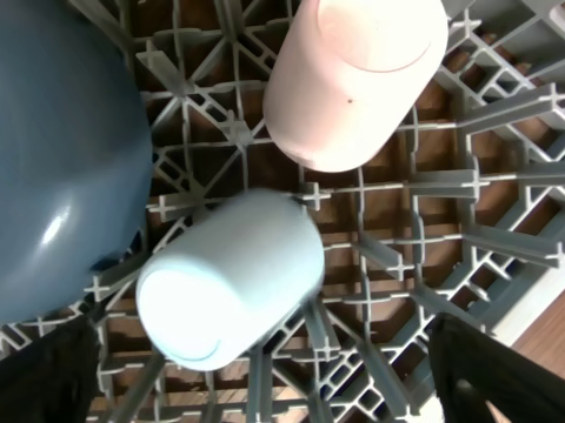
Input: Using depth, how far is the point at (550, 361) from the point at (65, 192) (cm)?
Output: 34.2 centimeters
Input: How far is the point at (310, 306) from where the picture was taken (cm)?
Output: 23.4 centimeters
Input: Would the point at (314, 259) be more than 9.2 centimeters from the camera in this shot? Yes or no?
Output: yes
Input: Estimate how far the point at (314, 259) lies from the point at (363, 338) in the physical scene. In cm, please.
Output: 10.3 centimeters
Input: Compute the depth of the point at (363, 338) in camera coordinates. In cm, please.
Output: 27.3 centimeters
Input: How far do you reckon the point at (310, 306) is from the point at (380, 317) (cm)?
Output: 7.0 centimeters
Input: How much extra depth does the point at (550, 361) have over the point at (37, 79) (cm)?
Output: 12.8 centimeters
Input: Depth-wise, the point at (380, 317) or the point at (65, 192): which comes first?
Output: the point at (65, 192)
